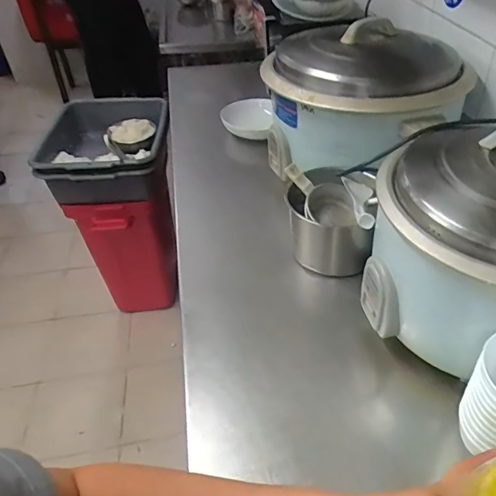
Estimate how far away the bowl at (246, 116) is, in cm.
124.9
